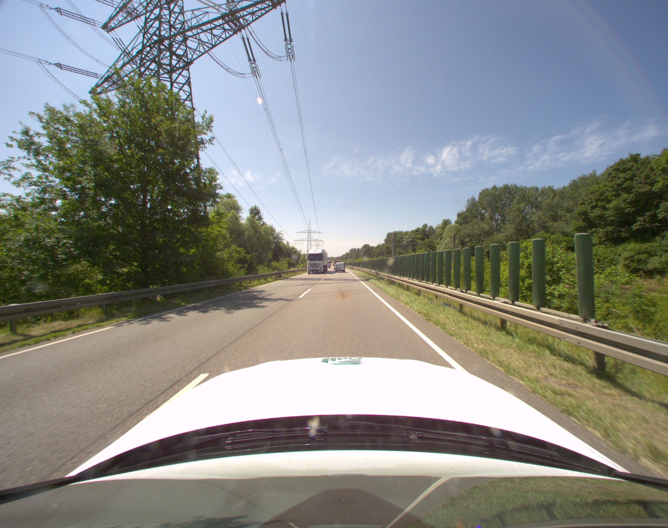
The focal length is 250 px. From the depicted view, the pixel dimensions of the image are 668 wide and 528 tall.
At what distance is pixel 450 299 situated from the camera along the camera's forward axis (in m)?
7.47

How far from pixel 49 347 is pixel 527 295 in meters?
13.6

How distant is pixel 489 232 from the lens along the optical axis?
2580 inches

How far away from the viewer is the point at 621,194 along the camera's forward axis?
30.2 meters

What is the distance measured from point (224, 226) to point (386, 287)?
45.9 feet

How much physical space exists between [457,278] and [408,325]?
9.18 ft

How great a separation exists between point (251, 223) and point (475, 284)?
42.3 metres

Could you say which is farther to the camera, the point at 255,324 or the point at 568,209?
the point at 568,209

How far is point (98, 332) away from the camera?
590 cm

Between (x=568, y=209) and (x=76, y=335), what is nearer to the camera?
(x=76, y=335)

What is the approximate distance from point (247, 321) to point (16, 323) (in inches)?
188

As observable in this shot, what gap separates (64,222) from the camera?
31.4 ft

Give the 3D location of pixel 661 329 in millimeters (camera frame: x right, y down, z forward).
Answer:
(7094, 1442, 5493)

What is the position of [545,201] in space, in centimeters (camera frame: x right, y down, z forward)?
(4799, -1394, 5805)

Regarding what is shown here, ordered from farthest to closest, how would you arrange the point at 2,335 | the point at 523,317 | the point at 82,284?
the point at 82,284 > the point at 2,335 > the point at 523,317

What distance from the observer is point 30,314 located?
543 cm

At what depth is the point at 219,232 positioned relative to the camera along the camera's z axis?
2035cm

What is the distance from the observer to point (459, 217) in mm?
79508

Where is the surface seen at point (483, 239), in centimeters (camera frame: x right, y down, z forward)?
(3653, -582, 6316)

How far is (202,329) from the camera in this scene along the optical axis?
589cm

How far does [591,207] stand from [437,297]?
129ft

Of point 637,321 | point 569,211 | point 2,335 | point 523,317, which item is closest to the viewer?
point 523,317

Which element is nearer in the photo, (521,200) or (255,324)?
(255,324)
